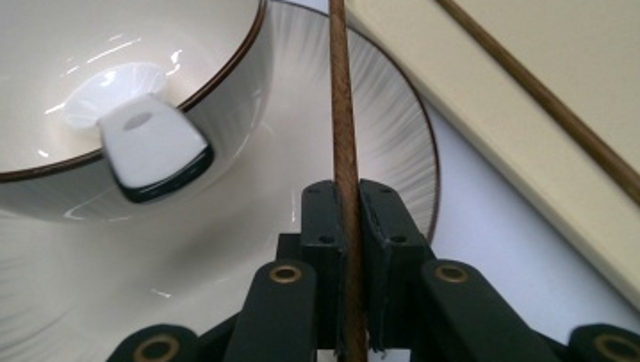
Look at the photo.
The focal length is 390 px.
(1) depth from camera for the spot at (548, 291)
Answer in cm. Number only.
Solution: 13.7
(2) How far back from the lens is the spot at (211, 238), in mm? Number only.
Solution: 148
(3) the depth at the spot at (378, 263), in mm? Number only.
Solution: 79
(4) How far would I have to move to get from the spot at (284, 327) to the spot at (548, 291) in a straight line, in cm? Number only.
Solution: 11.8
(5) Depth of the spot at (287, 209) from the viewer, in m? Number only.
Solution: 0.152
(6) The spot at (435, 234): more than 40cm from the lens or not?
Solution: No
